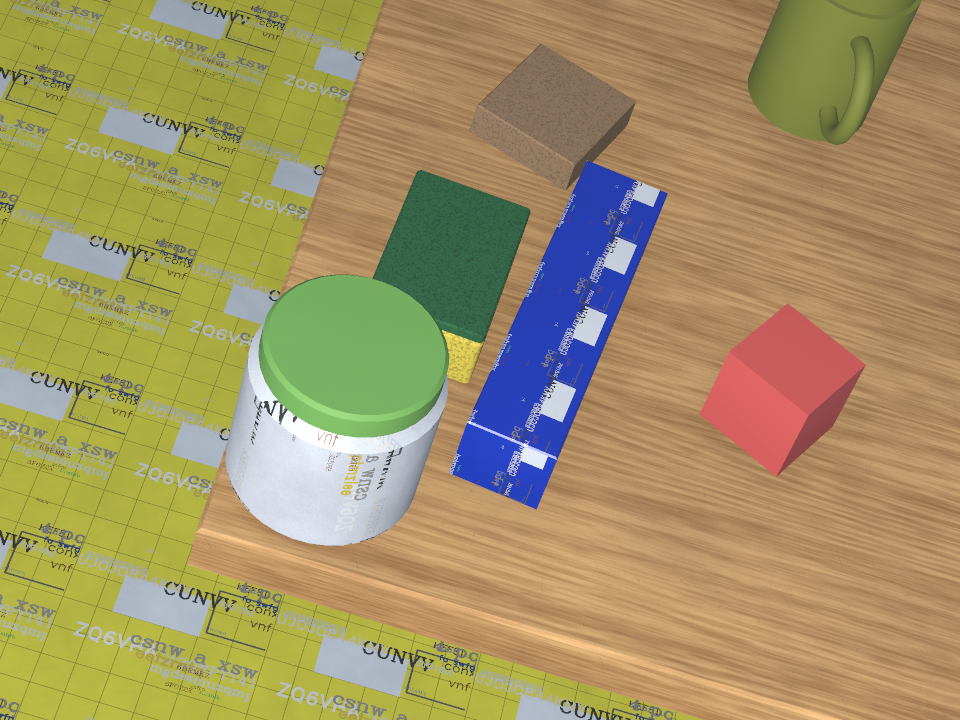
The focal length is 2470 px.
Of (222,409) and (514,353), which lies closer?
(514,353)

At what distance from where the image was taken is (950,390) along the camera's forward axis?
4.108ft

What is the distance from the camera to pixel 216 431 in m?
2.29

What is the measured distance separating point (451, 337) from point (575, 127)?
177 mm

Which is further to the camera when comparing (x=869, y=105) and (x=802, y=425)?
(x=869, y=105)

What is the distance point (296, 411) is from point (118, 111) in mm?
1538

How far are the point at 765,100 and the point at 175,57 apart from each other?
1347mm

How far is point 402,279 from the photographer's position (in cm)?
116.6

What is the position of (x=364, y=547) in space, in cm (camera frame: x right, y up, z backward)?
(-5.2, -8.4, -111.0)

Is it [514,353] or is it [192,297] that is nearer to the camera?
[514,353]

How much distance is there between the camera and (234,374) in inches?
92.23

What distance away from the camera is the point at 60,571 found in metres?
2.16

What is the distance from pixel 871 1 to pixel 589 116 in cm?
18.0

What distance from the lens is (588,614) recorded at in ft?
3.65

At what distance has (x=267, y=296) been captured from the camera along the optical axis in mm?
2413

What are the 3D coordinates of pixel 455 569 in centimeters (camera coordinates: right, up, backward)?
(-1.1, -9.4, -111.3)

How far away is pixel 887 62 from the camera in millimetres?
1318
